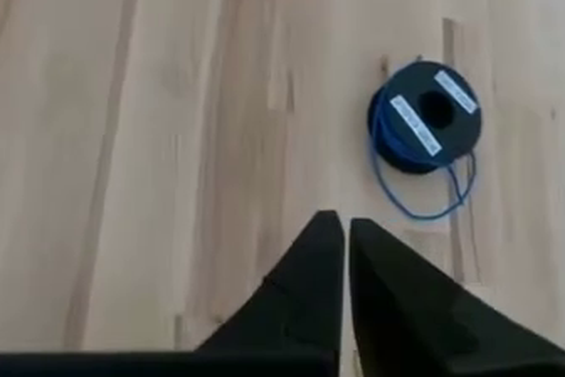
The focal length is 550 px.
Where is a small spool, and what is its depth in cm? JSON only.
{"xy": [424, 132], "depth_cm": 33.6}
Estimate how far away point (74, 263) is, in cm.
28.0
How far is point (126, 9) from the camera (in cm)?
32.7
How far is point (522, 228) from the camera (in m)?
0.388
